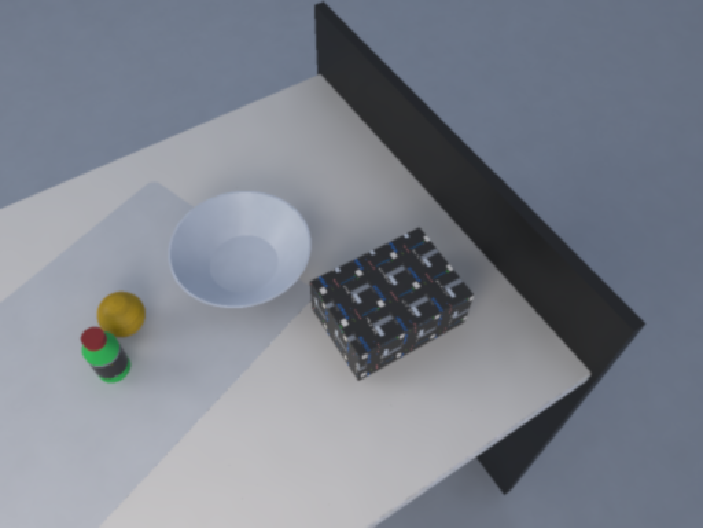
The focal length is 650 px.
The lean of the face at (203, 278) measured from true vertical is 49°.
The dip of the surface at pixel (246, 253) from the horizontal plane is 0°.
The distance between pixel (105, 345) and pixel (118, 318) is 5.9 cm.
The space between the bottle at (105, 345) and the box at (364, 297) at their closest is 27.1 cm.
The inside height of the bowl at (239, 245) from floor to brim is 4.7 cm.
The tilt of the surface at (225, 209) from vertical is 46°.
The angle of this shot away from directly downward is 33°.
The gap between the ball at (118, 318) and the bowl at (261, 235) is 5.7 cm.
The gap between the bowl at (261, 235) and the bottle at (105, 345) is 11.2 cm.
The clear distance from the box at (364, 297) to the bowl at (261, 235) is 2.6 cm.
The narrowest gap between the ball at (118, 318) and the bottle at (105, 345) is 1.1 cm.
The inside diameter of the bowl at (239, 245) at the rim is 20.6 cm.
